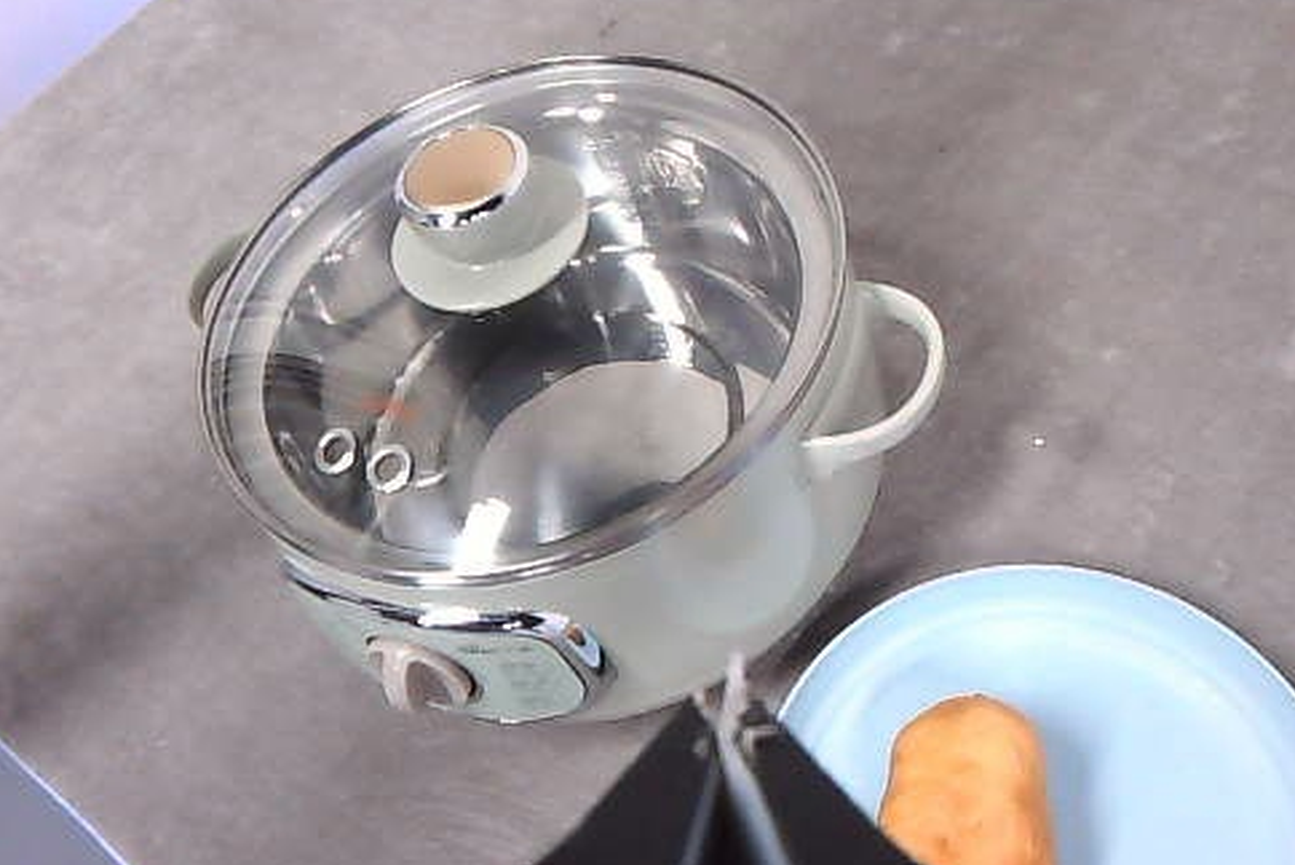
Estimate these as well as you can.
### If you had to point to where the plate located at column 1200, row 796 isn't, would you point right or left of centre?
left

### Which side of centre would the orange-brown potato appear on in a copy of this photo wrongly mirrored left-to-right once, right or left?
left

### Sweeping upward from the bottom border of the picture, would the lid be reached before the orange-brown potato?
no

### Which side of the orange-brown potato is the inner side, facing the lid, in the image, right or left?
left

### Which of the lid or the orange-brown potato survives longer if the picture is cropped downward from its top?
the orange-brown potato

